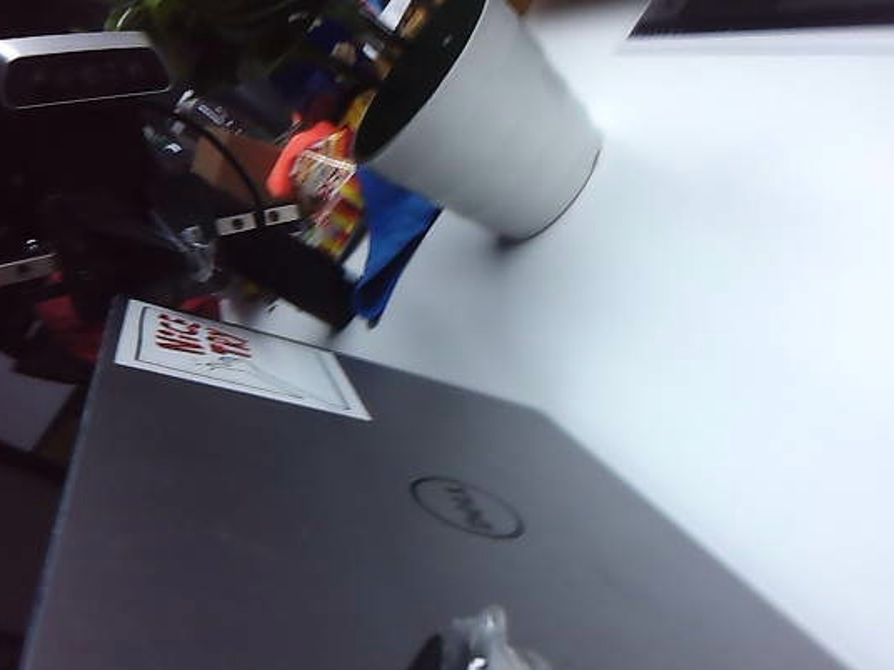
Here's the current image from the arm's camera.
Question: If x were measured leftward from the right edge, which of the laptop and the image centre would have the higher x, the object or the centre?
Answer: the object

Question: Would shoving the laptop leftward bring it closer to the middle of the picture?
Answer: no

